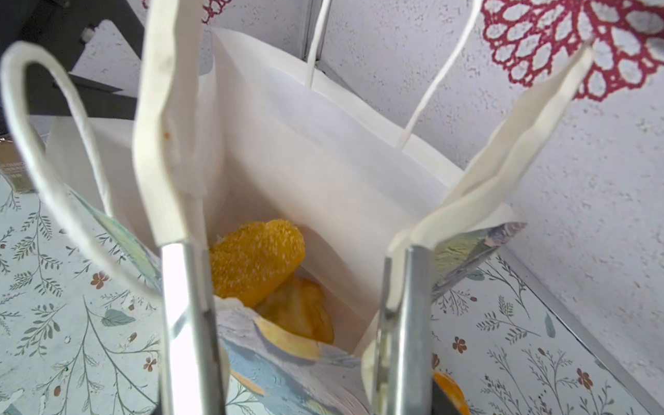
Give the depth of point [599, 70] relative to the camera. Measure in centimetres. 37.8cm
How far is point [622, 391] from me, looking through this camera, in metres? 0.433m
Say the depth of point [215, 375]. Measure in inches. 2.5in
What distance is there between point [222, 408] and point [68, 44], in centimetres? 14.3cm
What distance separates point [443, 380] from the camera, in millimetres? 349mm
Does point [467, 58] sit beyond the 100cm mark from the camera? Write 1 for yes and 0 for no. 0
